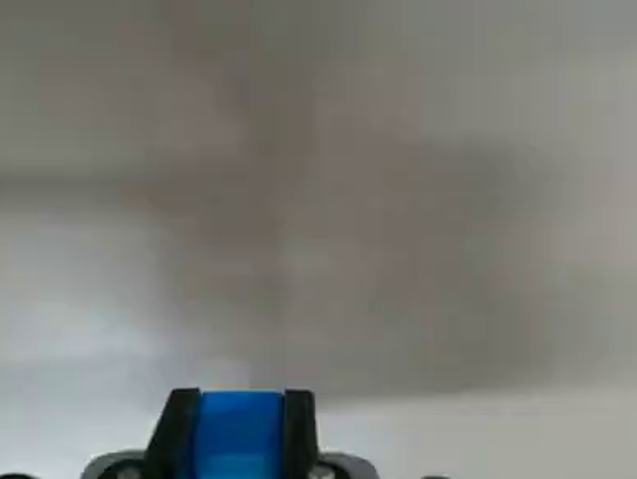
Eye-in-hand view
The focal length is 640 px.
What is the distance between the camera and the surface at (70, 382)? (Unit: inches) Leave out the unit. 7.7
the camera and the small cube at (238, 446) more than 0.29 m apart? No.
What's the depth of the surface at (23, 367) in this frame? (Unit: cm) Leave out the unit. 19.0
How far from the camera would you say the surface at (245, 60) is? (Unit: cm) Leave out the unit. 15.4
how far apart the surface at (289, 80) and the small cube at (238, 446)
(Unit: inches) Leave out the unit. 3.4
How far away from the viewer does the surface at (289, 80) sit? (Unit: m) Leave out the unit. 0.158
